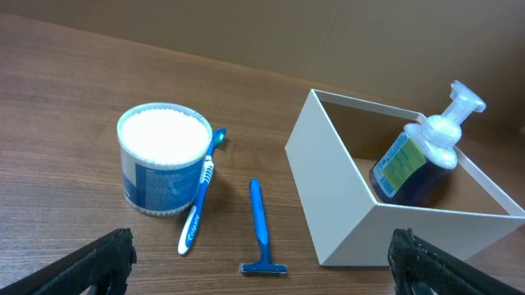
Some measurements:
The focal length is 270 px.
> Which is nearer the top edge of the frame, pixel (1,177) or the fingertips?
pixel (1,177)
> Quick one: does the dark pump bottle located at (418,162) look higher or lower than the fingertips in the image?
higher
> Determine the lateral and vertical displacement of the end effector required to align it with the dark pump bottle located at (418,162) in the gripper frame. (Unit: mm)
186 millimeters right, 83 millimeters down
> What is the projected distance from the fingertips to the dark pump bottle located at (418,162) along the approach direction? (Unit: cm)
20.7 centimeters
